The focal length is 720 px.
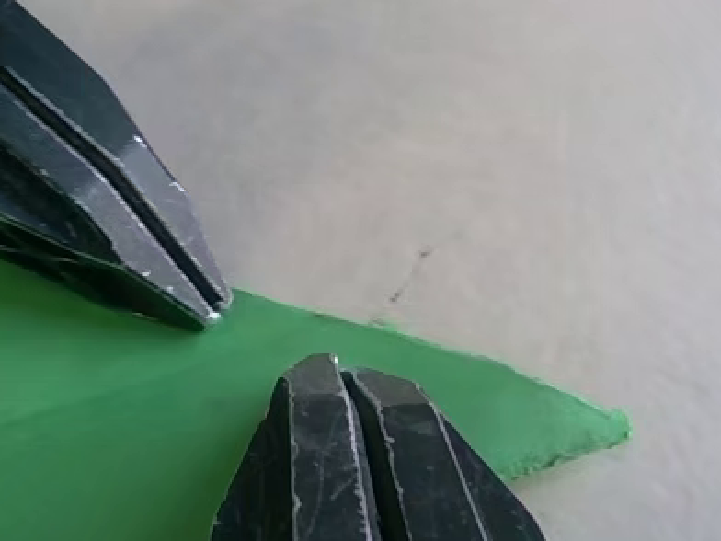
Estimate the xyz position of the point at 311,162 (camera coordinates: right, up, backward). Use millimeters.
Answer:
(-10, 21, -140)

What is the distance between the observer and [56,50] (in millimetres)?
111

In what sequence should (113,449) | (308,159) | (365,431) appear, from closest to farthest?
(365,431)
(113,449)
(308,159)

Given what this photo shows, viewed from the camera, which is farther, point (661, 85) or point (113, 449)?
point (661, 85)

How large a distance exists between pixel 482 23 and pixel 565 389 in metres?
0.092

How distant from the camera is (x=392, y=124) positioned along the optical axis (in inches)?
5.78

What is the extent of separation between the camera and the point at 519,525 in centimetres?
6.9

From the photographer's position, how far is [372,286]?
12.3 cm

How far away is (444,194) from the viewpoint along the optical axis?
5.40 inches

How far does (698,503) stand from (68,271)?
9.8cm

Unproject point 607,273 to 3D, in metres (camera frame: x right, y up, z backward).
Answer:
(0.042, -0.001, -0.128)

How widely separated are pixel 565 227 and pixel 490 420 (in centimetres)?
4.4

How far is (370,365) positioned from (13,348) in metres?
0.056

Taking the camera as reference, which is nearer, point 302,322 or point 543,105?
point 302,322

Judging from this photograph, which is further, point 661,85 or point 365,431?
point 661,85

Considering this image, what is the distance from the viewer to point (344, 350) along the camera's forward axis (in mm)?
113

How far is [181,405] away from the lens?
103 mm

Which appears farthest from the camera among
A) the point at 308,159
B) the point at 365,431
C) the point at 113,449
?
the point at 308,159

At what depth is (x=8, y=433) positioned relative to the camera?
10.0 cm

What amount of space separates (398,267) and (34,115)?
0.064m

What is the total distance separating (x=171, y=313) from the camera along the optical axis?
111 millimetres

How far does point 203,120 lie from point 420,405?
8.8cm

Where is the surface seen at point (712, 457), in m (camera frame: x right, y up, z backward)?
(0.051, -0.027, -0.107)
